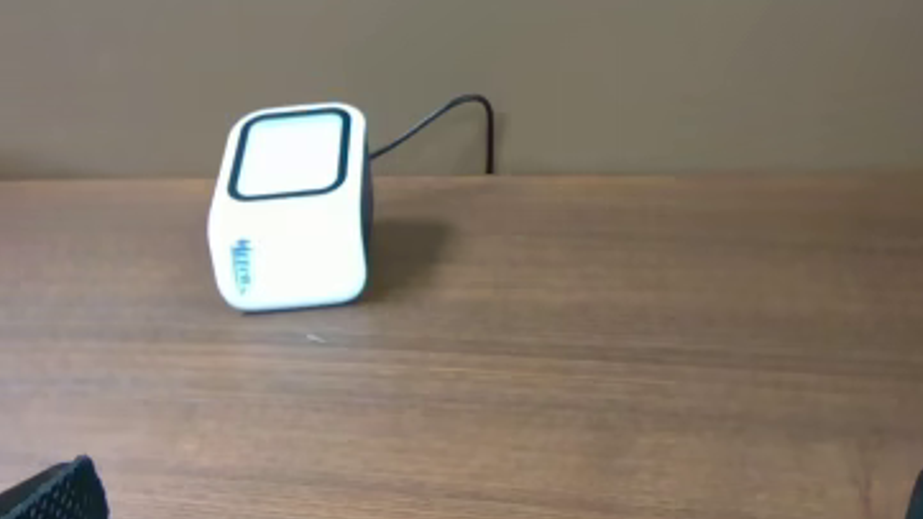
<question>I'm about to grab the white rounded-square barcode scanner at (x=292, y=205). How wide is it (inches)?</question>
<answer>Roughly 3.7 in</answer>
